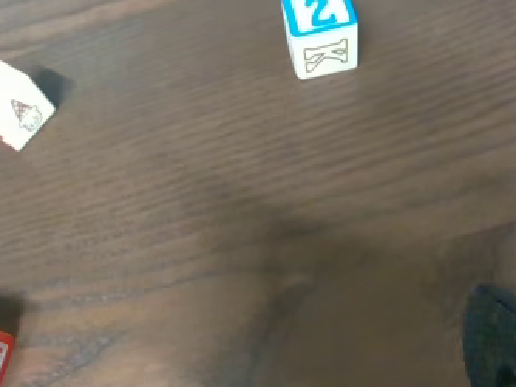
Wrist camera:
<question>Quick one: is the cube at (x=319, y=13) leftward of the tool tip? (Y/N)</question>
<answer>N</answer>
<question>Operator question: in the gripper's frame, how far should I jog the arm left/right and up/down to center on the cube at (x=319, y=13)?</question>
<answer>Right by 4.6 cm, then up by 3.1 cm.</answer>
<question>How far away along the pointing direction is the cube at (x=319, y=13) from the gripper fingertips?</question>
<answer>Roughly 15.6 cm.</answer>
